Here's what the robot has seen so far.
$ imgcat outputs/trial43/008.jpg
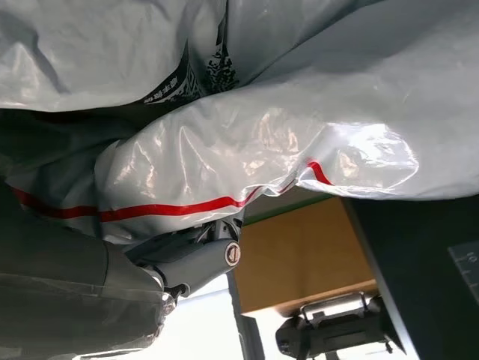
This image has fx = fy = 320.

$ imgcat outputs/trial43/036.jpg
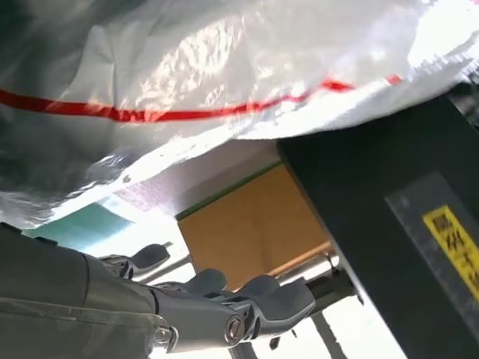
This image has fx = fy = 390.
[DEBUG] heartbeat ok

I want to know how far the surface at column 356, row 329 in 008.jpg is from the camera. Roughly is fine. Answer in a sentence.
The surface at column 356, row 329 in 008.jpg is at a depth of 47cm.

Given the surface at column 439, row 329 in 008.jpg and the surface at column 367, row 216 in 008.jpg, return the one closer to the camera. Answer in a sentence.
From the camera's viewpoint, the closer of the surface at column 439, row 329 in 008.jpg and the surface at column 367, row 216 in 008.jpg is the surface at column 439, row 329 in 008.jpg.

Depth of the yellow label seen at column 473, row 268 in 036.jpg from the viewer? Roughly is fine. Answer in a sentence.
The yellow label seen at column 473, row 268 in 036.jpg sits 31cm from the camera.

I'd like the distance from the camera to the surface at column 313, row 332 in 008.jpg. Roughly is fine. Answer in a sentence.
The picture puts the surface at column 313, row 332 in 008.jpg at a depth of 48cm.

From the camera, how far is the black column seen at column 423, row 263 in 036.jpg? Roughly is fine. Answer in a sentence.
The depth at the black column seen at column 423, row 263 in 036.jpg is 31cm.

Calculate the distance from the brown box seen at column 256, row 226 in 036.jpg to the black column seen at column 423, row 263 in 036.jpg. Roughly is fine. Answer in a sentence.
The 3D distance between the brown box seen at column 256, row 226 in 036.jpg and the black column seen at column 423, row 263 in 036.jpg comes to 23cm.

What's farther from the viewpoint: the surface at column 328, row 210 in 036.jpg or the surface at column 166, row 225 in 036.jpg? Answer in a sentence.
As for the surface at column 328, row 210 in 036.jpg and the surface at column 166, row 225 in 036.jpg, the farther away is the surface at column 166, row 225 in 036.jpg.

